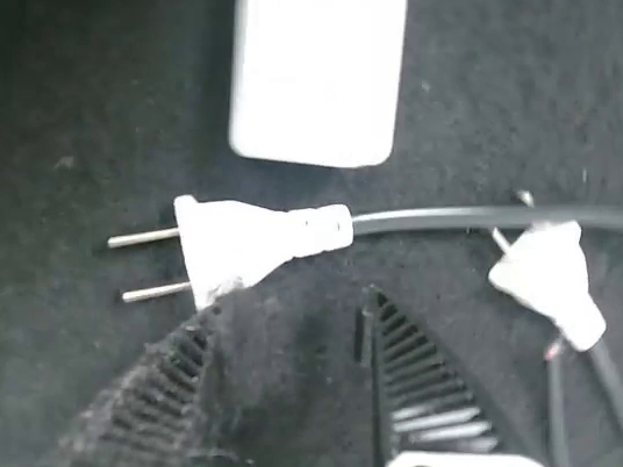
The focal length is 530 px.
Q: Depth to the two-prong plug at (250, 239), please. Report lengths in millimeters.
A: ~121 millimeters
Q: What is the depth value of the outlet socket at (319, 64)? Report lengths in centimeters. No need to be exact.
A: ~10 centimeters
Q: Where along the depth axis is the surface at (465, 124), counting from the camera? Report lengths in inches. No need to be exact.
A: ~5 inches
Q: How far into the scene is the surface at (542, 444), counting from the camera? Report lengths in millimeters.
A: ~172 millimeters
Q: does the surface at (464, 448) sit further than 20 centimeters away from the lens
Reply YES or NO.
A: NO
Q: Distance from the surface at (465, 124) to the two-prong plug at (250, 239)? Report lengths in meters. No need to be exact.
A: ~0.06 meters
